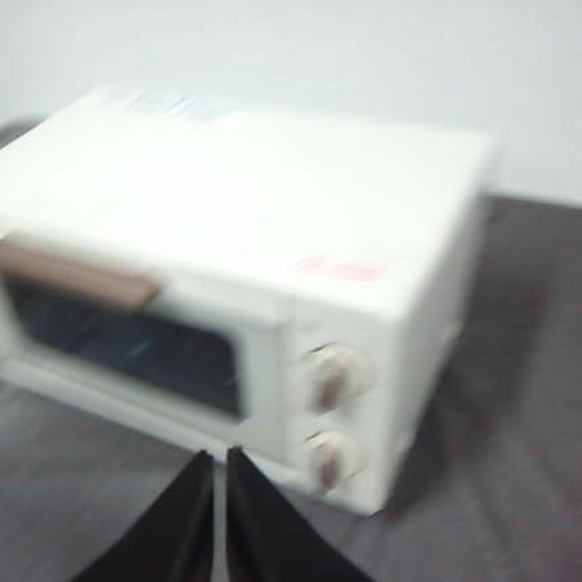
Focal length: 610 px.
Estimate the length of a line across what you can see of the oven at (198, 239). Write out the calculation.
True size ~ 28.3 cm
Edges: (129, 425), (249, 107)
Size in the image = sqrt((249 - 129)**2 + (425 - 107)**2) = 340 px
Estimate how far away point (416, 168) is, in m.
0.401
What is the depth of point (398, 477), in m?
0.461
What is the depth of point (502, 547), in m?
0.411
